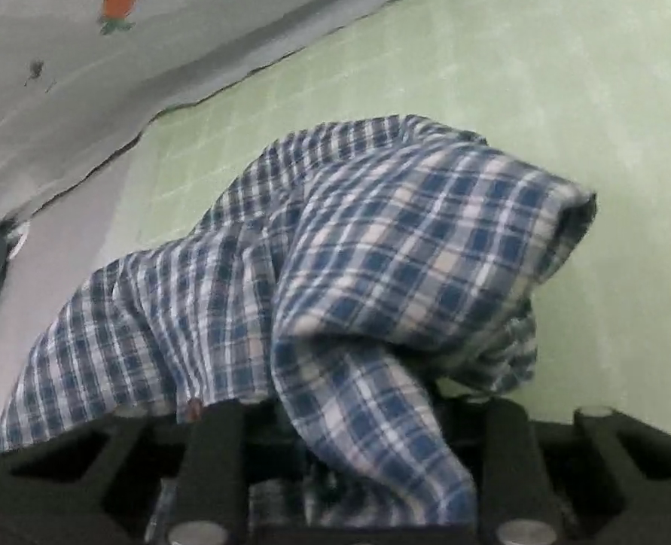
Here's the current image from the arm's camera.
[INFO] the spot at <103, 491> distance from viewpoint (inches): 2.5
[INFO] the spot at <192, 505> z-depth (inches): 2.5
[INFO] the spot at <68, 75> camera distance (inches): 17.3
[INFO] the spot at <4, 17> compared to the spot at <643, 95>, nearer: spot at <643, 95>
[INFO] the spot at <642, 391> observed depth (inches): 7.8
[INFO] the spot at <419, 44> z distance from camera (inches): 15.1
